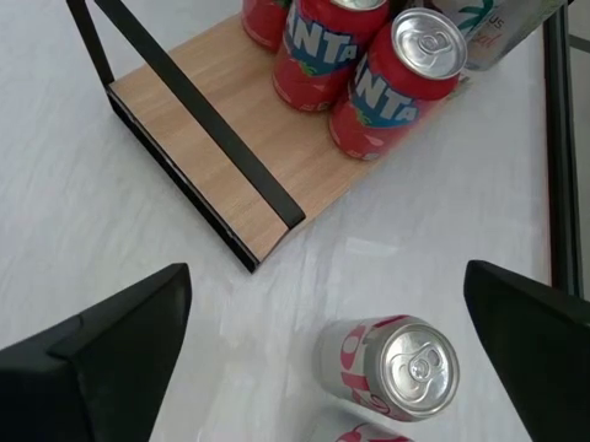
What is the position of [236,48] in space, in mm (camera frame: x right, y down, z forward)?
(-53, -158, 365)

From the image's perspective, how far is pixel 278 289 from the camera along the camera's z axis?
0.360 m

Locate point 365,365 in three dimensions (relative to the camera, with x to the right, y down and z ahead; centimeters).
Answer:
(4.5, 9.2, 25.4)

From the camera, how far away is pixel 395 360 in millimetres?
247

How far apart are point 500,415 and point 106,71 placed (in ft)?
1.508

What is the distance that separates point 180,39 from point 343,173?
0.736 ft

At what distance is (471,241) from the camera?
0.421 metres

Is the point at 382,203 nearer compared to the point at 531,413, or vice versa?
the point at 531,413

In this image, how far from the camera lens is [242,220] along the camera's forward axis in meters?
0.323

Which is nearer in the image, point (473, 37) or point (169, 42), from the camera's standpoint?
point (473, 37)

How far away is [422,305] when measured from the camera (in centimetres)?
38.8

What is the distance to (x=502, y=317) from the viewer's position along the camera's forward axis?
91 millimetres

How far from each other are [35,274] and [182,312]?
0.936 feet

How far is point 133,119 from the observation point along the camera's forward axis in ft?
1.100

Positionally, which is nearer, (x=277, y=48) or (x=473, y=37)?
(x=473, y=37)

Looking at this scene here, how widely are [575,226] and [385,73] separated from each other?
327 millimetres

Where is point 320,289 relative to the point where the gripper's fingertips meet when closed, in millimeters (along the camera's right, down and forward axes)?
(15, 44, 260)

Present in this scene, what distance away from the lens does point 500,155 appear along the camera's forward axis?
46.3cm

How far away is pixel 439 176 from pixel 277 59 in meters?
0.216

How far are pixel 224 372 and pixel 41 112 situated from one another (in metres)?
0.284

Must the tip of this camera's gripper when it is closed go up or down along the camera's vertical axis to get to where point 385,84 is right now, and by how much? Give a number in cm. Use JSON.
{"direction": "up", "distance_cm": 11.2}

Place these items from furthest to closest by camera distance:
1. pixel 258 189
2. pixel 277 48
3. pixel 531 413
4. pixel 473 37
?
1. pixel 277 48
2. pixel 473 37
3. pixel 258 189
4. pixel 531 413

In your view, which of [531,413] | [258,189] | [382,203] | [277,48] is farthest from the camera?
[382,203]

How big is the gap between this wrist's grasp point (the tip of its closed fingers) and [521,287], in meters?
0.046

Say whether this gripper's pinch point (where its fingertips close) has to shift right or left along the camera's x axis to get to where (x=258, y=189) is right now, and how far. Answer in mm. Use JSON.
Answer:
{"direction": "left", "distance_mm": 27}

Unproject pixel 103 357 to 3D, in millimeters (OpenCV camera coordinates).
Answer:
(-32, 23, 67)

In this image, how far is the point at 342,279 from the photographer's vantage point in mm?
377
